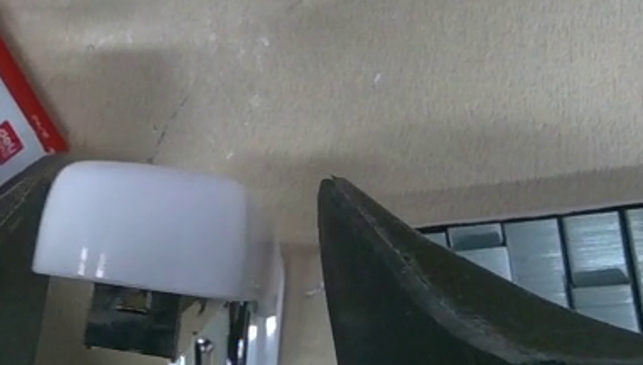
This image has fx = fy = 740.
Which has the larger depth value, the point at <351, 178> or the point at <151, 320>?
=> point at <351, 178>
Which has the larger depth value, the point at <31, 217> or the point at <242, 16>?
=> point at <242, 16>
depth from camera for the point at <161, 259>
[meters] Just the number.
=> 0.117
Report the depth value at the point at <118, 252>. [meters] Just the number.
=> 0.116
